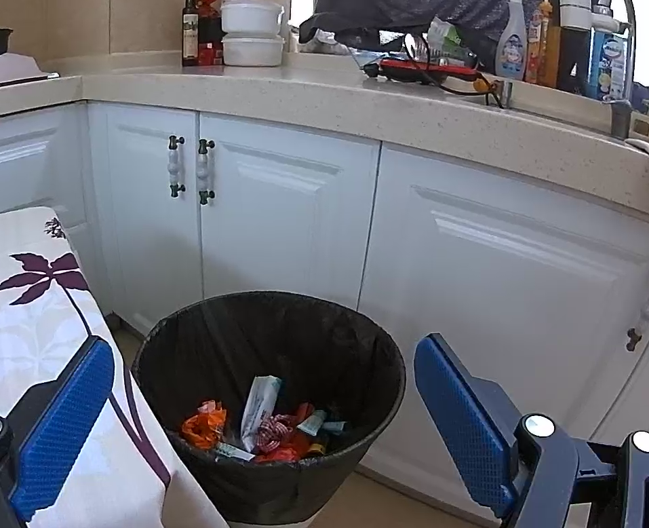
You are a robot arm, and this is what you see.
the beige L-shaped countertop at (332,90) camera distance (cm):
50
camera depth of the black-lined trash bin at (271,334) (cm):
53
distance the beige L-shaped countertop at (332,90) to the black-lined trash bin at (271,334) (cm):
32
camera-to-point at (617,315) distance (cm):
44
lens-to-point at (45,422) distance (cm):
7
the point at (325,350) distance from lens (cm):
52
